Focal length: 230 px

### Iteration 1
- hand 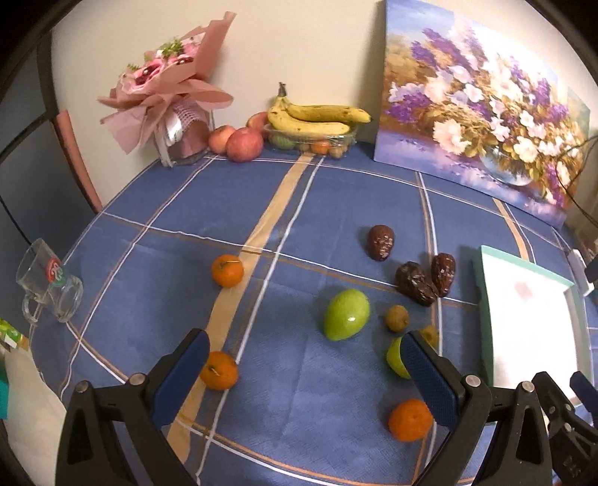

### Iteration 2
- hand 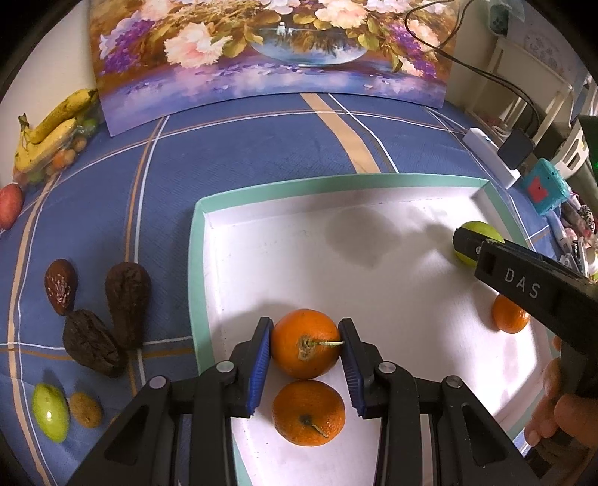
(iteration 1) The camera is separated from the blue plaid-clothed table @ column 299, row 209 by 33cm.
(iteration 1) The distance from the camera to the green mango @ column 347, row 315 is 19cm.
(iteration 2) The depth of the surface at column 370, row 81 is 27cm.
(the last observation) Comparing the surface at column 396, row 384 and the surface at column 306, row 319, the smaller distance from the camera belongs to the surface at column 396, row 384.
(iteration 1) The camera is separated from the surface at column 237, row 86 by 43cm.
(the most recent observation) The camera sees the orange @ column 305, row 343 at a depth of 10cm.
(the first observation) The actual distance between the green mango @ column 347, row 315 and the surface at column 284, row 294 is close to 8cm.
